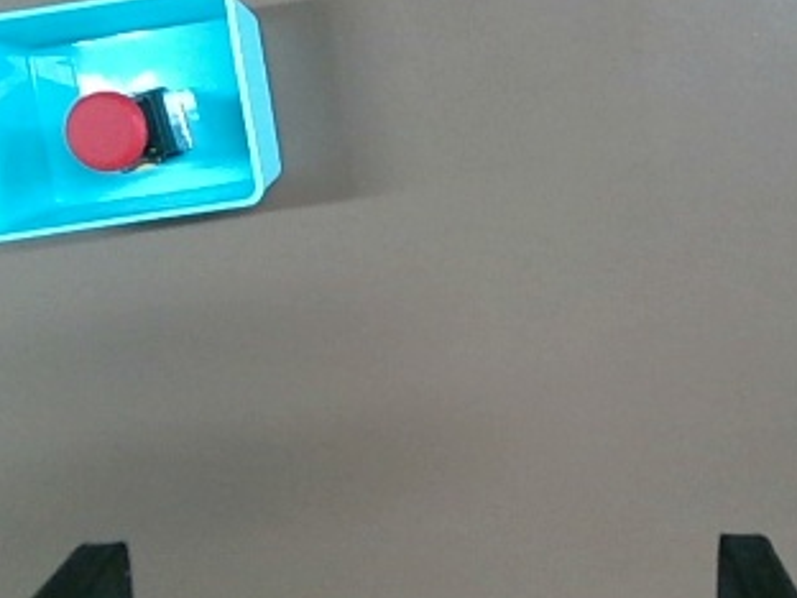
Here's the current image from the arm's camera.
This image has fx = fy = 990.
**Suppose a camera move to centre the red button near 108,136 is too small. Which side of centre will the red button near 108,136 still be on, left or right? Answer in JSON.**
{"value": "left"}

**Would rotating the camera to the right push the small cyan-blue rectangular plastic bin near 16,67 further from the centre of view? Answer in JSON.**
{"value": "yes"}

